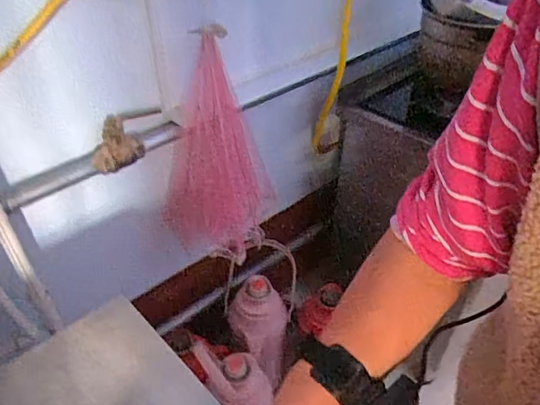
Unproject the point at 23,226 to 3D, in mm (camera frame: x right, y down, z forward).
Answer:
(-482, 48, 882)

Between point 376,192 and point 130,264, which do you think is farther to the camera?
point 376,192

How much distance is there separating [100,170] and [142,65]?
318 mm

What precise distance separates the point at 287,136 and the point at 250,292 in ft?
1.33

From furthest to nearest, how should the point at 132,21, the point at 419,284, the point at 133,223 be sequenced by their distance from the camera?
the point at 133,223
the point at 132,21
the point at 419,284

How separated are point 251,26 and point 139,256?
60.1cm

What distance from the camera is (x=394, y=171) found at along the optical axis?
1.25 m

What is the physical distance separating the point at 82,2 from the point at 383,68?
2.403 feet

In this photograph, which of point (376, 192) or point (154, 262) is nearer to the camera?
point (154, 262)

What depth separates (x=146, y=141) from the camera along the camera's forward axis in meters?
0.88

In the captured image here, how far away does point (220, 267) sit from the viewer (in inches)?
49.00

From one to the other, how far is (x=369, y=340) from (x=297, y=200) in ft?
3.10

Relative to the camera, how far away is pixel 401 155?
120.5 cm

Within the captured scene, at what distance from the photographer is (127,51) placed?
0.99m

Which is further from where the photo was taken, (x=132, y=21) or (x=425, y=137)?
(x=425, y=137)

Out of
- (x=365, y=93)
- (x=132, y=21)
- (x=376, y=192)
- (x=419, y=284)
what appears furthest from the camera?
(x=376, y=192)

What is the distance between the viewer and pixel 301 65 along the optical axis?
3.514ft

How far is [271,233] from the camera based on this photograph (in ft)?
4.26

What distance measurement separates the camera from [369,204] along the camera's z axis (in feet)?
4.38

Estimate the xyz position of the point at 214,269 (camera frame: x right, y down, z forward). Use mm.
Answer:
(-151, 180, 1240)

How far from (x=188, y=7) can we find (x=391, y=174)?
0.67 meters

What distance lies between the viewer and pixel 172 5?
0.92m

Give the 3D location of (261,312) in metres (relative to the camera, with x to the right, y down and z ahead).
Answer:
(-0.023, 0.281, 1.183)
